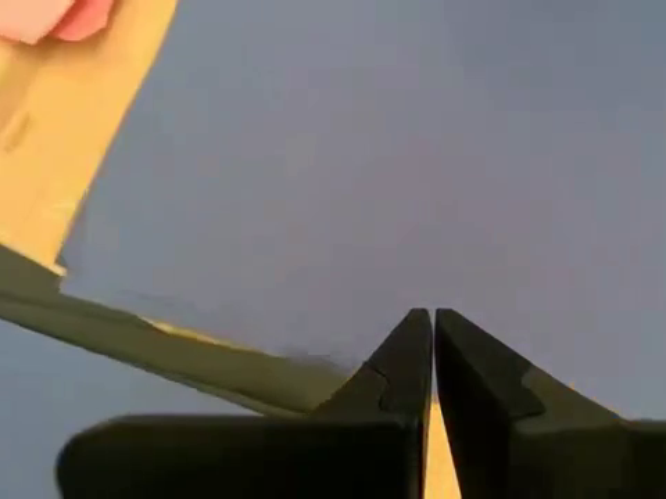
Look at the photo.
Query: What's the camera depth reading for the point at (32, 365)?
Result: approx. 181 millimetres
Query: How much is the distance from the point at (167, 334) to the point at (630, 33)?
Result: approx. 257 millimetres
Query: Distance from the point at (643, 189) to the point at (204, 68)?
Result: approx. 207 millimetres
Query: Tell me the distance from the viewpoint to the point at (505, 309).
Result: approx. 187 millimetres
Query: need distance the point at (32, 365) to the point at (451, 337)
Result: approx. 170 millimetres
Query: camera to the point at (204, 68) distance pls
Result: approx. 201 millimetres
Query: Would you say the point at (167, 334) lies more than 400 millimetres from where the camera is? Reply YES or NO.
Result: NO
